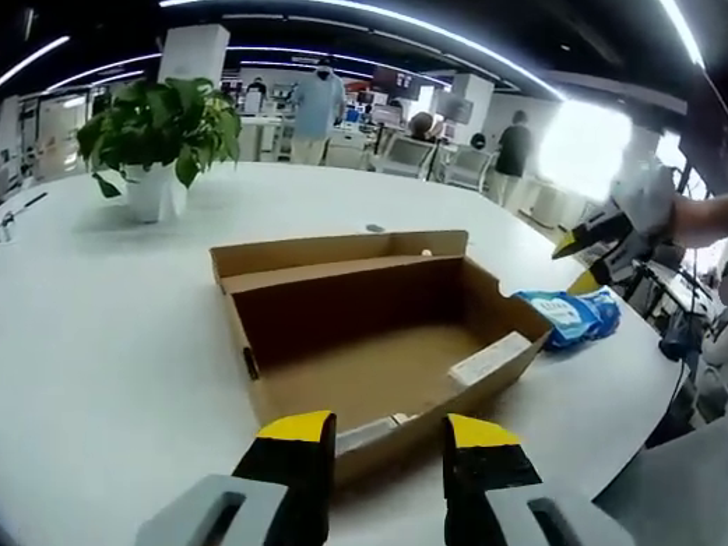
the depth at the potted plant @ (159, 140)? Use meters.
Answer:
0.375 m
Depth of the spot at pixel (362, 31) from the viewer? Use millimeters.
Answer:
3508 mm
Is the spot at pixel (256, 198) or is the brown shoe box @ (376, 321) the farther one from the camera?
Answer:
The spot at pixel (256, 198)
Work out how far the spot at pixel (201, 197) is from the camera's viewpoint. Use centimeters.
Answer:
62.7 cm
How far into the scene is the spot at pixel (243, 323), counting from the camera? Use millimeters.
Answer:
243 mm
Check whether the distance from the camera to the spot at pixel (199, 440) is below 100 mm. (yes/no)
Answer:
No
